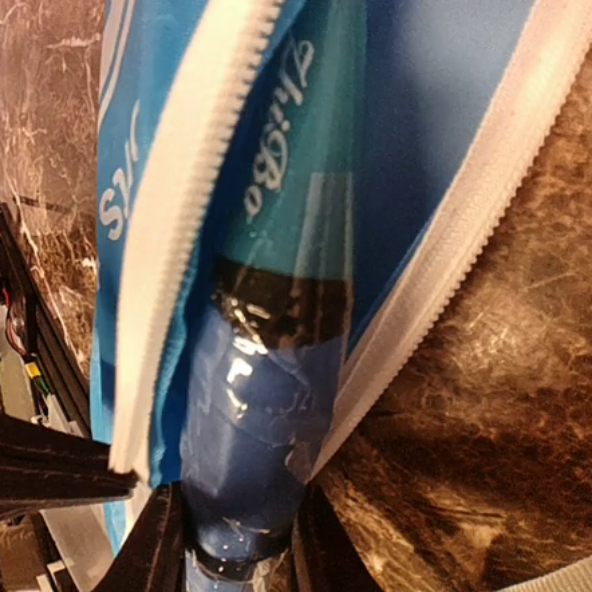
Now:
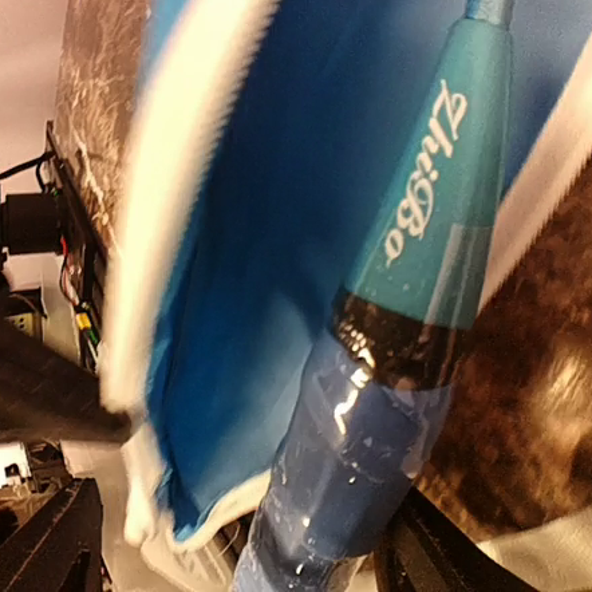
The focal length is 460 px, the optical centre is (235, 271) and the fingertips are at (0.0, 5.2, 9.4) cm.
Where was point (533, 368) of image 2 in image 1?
[441, 475]
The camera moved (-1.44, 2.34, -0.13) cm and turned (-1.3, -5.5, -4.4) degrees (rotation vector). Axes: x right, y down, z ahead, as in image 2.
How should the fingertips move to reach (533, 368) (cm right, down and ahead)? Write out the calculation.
Same point in image 1: (441, 475)
Lens distortion: too large to triangulate
Depth by eye ≈ 7.9 cm
Right of the camera ≈ 6.1 cm
Down from the camera ≈ 2.0 cm
From the fingertips = (right, down, depth) - fingertips = (6.1, 2.0, 7.9) - (0.0, 5.2, 9.4) = (6.1, -3.2, -1.5) cm
Between the fingers? no
